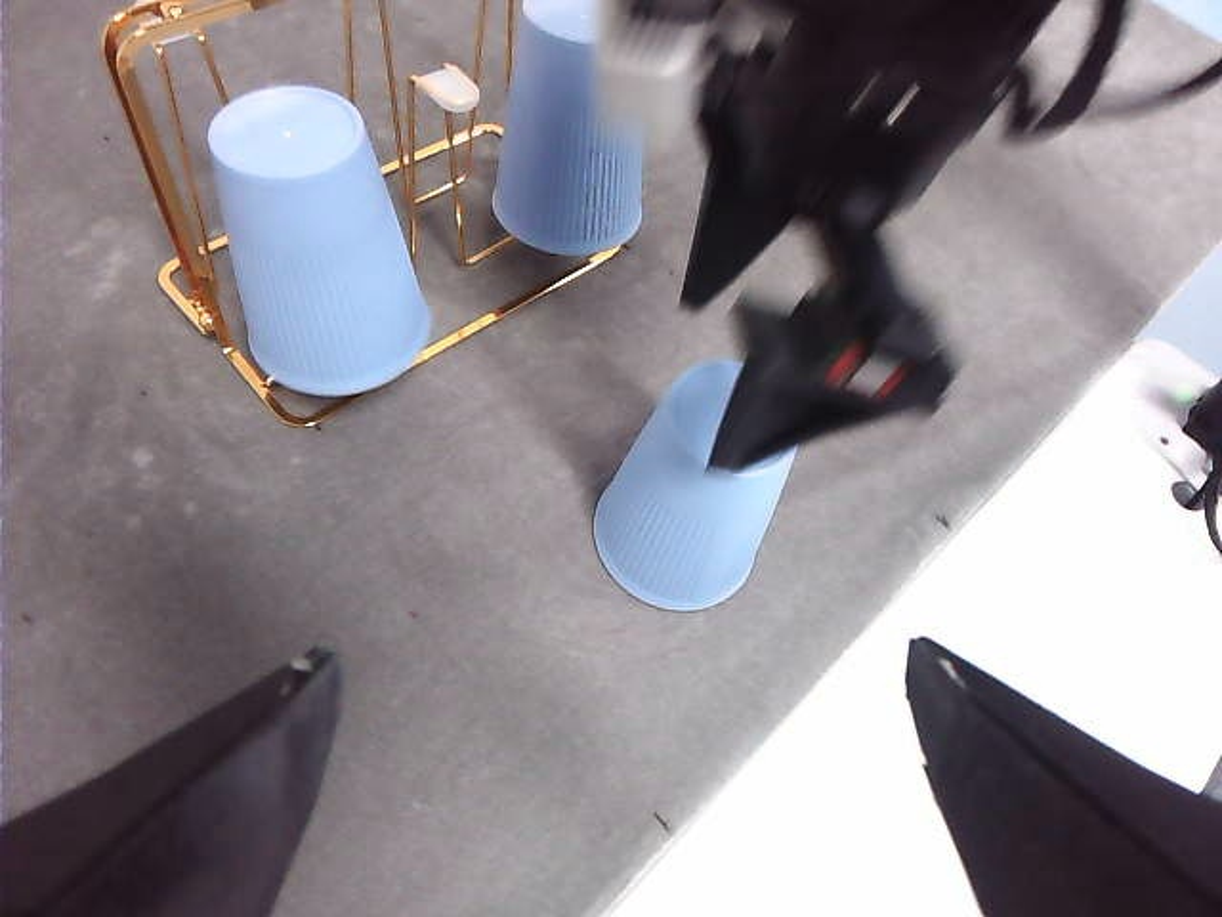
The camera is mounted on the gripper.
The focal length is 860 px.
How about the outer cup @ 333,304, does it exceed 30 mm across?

Yes.

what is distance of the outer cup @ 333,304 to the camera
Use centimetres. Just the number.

35.3

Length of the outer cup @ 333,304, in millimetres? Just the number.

125

